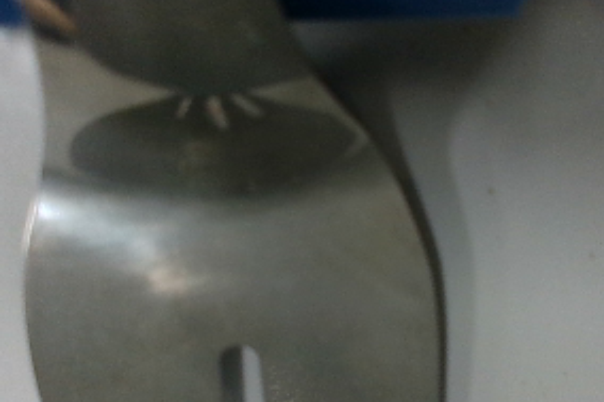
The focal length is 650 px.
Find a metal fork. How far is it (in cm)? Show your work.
Location: (230, 273)
Opposite edges: (32, 240), (420, 240)
Size in the image = 420 - 32 = 388 px
Real size ≈ 4.3 cm
Distance from the camera = focal length · real size / size in the image = 650 · 4.3 / 388 = 7.2 cm
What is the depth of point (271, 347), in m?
0.076
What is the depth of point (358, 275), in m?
0.073
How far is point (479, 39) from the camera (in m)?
0.064
